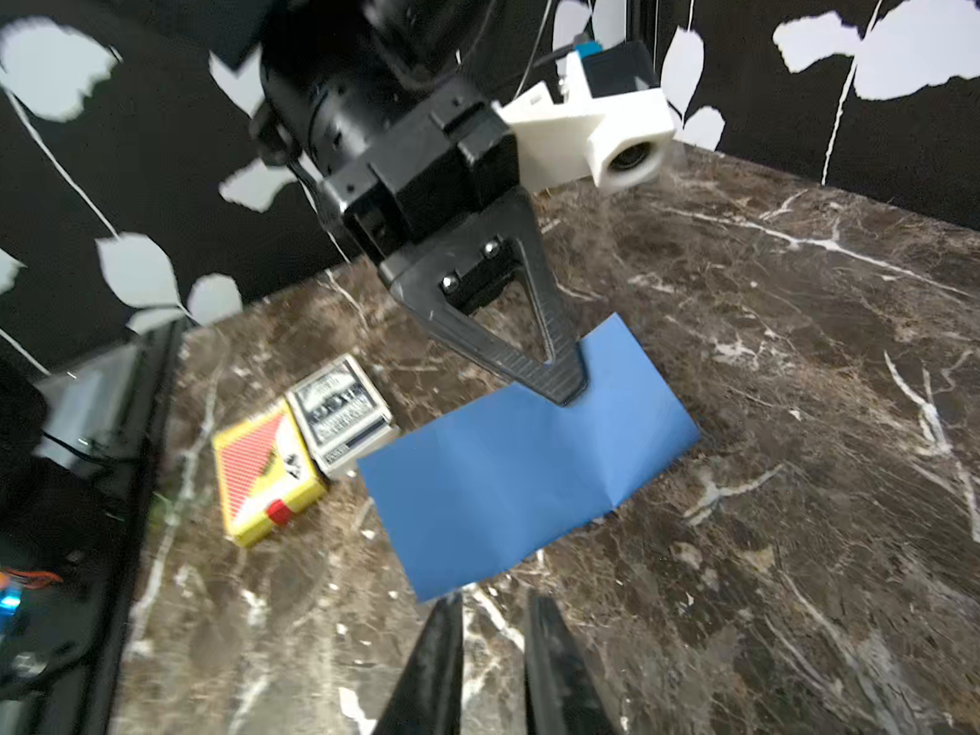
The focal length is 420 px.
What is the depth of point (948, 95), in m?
0.35
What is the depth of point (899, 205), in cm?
40.5
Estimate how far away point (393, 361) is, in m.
0.40
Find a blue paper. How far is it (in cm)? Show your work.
Location: (516, 468)
Opposite edges: (391, 539), (664, 382)
Span in pixels = sqrt((664 - 391)^2 + (539 - 382)^2) = 315 px
Physical span ≈ 11.4 cm
Distance from the camera = focal length * physical span / span in pixels = 420 * 11.4 / 315 = 15.2 cm
